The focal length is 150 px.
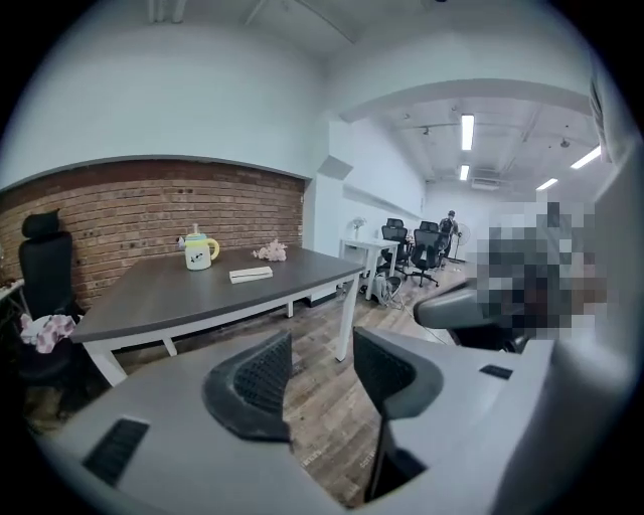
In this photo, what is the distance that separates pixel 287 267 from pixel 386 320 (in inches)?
52.93

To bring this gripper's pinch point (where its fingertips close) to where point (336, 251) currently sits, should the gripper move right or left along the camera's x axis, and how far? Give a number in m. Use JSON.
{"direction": "right", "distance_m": 0.158}

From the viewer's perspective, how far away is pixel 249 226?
4.053 feet

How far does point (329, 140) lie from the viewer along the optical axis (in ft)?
3.99

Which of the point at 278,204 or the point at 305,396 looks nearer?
the point at 305,396

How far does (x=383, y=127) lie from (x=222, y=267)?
341.3 centimetres

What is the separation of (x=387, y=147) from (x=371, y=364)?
3.50 meters

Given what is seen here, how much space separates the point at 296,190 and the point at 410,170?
3.73 metres

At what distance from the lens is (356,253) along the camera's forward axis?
2.44 metres

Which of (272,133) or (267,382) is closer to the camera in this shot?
(267,382)

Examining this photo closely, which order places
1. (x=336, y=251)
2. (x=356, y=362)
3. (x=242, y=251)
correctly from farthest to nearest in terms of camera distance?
(x=336, y=251)
(x=242, y=251)
(x=356, y=362)

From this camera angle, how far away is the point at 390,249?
2831mm

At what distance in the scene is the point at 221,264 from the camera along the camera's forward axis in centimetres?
71.7

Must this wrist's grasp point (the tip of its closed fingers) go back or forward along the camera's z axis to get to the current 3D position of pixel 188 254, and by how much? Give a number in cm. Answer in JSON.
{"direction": "forward", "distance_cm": 44.9}

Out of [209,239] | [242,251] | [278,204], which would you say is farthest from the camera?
[278,204]

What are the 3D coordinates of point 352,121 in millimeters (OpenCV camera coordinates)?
(324, -1478, 1313)

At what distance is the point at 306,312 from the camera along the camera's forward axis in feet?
5.29

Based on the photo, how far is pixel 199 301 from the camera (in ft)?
1.21

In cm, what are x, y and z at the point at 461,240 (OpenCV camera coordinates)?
(498.4, -56.6, 434.0)

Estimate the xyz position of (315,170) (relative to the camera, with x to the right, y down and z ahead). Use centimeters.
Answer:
(-7.4, -85.6, 138.7)

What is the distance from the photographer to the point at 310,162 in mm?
1390

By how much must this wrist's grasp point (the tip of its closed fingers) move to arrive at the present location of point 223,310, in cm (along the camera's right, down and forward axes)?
(-28.4, 9.7, 25.7)

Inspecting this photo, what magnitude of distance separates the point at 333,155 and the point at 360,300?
1731mm

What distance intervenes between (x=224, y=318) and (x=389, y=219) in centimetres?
296.2

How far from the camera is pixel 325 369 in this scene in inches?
36.50

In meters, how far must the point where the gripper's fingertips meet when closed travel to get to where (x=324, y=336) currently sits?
1.34
